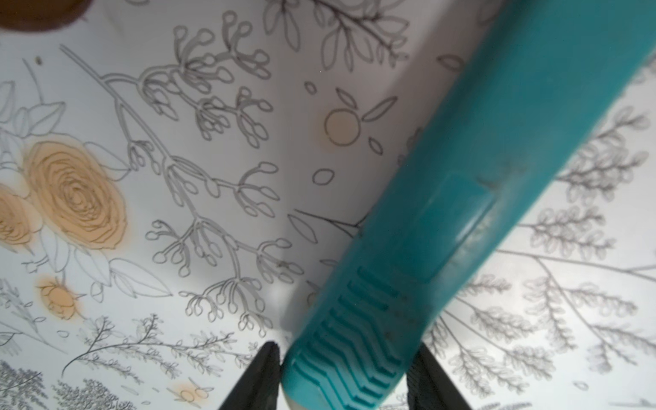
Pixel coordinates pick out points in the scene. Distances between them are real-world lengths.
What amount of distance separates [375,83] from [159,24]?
5.6 cm

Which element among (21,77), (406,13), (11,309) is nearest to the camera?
(406,13)

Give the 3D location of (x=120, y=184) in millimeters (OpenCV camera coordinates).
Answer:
(-67, -7, 96)

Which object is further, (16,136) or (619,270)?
(16,136)

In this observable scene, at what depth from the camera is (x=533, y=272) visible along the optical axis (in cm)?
7.6

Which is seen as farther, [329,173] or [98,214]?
[98,214]

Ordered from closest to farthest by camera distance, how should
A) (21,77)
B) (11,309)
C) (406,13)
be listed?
(406,13) → (21,77) → (11,309)

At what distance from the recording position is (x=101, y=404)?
0.526 ft

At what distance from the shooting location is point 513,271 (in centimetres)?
7.7

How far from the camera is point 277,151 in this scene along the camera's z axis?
7.9 centimetres

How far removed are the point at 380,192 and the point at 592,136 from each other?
0.157 feet

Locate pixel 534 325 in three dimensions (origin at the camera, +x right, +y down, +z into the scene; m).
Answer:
(0.060, 0.033, 0.082)

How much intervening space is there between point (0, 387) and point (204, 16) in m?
0.239

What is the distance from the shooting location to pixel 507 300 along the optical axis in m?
0.081

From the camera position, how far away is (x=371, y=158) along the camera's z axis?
0.242ft

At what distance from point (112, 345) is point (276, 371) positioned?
92 millimetres

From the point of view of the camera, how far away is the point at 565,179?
2.55 inches

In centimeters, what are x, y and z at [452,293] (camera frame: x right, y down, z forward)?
(3.0, 2.0, 7.0)

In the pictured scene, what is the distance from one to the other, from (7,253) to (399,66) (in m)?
0.167

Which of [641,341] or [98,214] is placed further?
[98,214]

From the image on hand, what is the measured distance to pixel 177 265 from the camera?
4.15 inches

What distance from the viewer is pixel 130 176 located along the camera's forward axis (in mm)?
94

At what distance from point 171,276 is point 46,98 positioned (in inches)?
2.53
